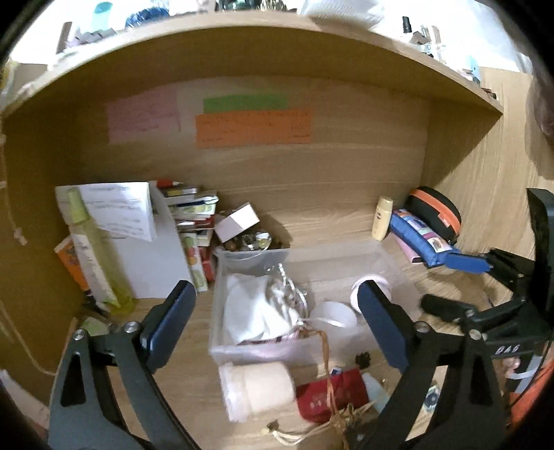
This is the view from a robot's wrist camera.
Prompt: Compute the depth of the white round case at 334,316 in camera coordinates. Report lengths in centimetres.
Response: 25.1 cm.

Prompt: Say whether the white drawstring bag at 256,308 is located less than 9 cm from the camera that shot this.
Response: No.

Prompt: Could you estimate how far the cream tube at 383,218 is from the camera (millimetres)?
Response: 430 mm.

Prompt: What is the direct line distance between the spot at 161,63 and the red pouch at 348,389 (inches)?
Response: 16.2 in.

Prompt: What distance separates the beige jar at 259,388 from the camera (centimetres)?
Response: 15.1 cm.

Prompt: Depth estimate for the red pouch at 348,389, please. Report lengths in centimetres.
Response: 16.5 cm.

